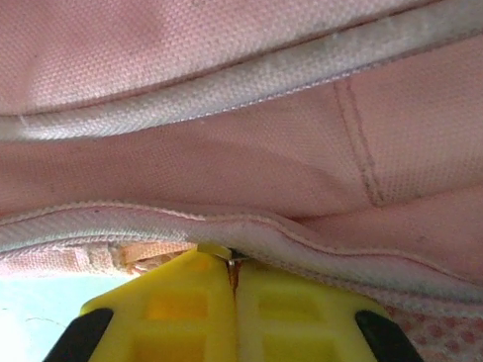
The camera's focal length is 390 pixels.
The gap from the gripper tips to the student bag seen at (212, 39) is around 5.6 centimeters.
